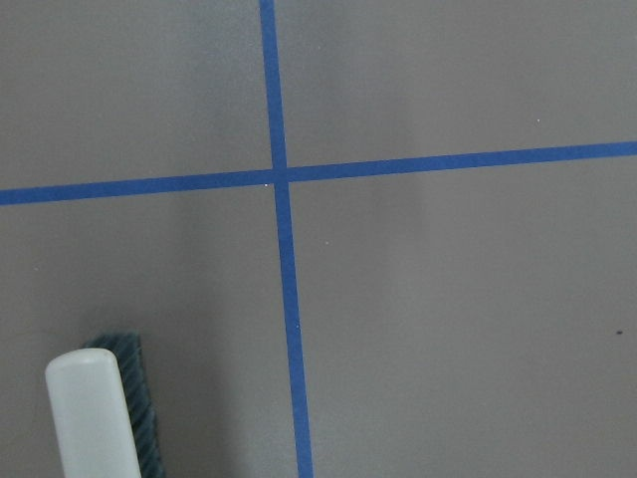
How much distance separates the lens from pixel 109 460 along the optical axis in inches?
9.67

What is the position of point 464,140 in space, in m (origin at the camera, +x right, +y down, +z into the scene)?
(0.101, -0.067, 0.321)

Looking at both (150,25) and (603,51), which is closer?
(150,25)

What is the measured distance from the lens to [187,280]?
0.305 meters

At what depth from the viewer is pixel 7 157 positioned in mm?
298

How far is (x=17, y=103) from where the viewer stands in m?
0.300

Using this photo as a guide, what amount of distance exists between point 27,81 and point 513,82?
32.9cm

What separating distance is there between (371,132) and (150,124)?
0.148 metres

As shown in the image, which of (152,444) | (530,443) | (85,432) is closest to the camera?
(85,432)

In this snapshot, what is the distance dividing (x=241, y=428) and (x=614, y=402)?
0.260 metres

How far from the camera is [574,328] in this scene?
322 millimetres

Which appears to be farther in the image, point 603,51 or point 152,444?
point 603,51

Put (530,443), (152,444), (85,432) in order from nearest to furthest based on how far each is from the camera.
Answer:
(85,432)
(152,444)
(530,443)

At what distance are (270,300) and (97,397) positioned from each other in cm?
11.5

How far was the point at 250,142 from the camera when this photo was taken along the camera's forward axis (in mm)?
310

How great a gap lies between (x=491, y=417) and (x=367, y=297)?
119mm

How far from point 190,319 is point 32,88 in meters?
0.184

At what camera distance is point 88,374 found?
24.6 centimetres

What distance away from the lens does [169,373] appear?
302mm

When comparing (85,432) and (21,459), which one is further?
(21,459)

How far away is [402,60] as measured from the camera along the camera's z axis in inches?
12.58

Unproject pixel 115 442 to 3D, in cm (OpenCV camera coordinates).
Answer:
(-10.9, 11.0, 24.7)

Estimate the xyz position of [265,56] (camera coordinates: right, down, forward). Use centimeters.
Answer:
(-3.7, -12.3, 31.2)
